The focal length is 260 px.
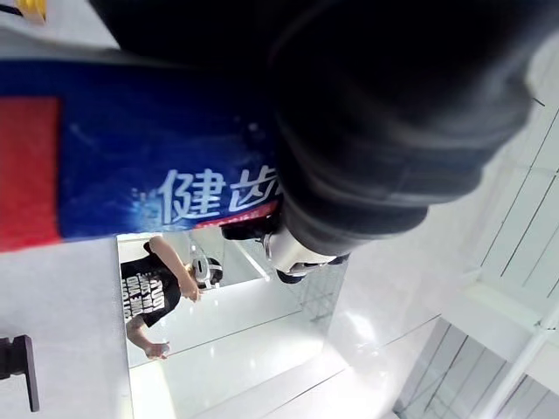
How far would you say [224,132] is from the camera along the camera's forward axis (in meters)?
0.067

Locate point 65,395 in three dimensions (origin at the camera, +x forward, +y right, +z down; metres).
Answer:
(0.457, -0.382, 0.301)

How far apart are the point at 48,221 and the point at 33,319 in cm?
46.1

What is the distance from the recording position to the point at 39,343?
0.396m

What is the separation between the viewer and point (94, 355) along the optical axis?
0.458 metres

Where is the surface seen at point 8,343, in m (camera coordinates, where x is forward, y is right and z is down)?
(0.331, -0.352, 0.154)

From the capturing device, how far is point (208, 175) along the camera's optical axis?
71 mm

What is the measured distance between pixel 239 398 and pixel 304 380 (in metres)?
0.282

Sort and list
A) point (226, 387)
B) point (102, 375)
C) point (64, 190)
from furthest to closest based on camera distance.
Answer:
point (226, 387) → point (102, 375) → point (64, 190)

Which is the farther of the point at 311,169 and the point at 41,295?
the point at 41,295

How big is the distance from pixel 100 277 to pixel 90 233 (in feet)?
1.360

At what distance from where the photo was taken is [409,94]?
1.80 inches

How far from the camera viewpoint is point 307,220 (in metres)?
0.078

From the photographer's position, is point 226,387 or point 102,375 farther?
point 226,387

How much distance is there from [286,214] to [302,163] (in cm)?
2.8

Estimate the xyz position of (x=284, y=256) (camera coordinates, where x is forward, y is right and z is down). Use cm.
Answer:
(11.7, -0.1, 1.6)

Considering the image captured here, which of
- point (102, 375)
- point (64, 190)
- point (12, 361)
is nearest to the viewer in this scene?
point (64, 190)

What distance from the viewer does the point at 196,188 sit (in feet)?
0.236

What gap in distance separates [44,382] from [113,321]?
136 mm

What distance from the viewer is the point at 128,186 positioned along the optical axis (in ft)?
0.209

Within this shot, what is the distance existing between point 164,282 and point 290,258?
48.97 inches

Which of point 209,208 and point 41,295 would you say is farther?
point 41,295

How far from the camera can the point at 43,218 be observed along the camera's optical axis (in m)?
0.061
